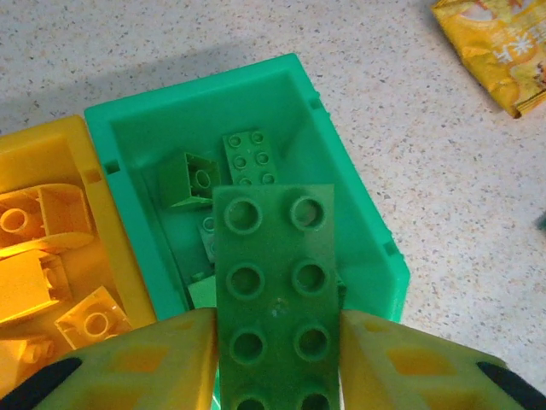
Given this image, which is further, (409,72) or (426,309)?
(409,72)

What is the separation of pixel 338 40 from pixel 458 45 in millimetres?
111

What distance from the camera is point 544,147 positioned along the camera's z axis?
0.993 ft

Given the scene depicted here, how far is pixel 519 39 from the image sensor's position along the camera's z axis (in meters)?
0.297

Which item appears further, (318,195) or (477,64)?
(477,64)

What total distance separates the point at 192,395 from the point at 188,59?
26.2 cm

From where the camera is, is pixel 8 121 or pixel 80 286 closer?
pixel 80 286

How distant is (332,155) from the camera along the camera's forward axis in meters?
0.180

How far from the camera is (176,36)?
27.4 centimetres

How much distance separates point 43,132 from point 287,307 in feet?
0.494

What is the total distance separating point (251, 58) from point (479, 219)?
23.3 cm

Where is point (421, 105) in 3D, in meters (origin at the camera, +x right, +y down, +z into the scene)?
(0.132, -0.088, 0.294)

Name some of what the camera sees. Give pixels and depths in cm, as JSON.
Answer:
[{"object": "green bin", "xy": [154, 128], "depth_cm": 18.7}]

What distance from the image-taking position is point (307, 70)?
0.285 meters

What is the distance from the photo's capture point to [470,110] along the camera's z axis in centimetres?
30.0

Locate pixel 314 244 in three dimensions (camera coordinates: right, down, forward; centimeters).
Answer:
(1.0, 1.0, 8.2)

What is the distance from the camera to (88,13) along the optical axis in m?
0.267

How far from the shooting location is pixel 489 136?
296 millimetres
